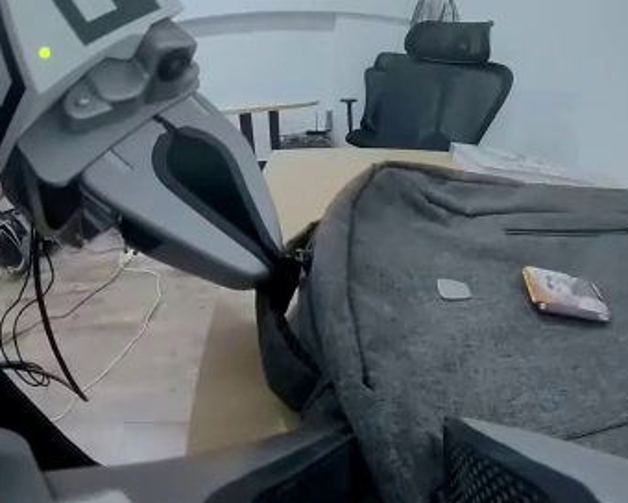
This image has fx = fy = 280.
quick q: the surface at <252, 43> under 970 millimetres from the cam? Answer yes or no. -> No.
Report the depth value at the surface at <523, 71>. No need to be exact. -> 896 millimetres.
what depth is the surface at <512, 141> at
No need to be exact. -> 1037 millimetres.
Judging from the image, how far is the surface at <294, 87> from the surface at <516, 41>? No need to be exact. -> 1875 millimetres.
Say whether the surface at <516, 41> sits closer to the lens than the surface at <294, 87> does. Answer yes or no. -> Yes.
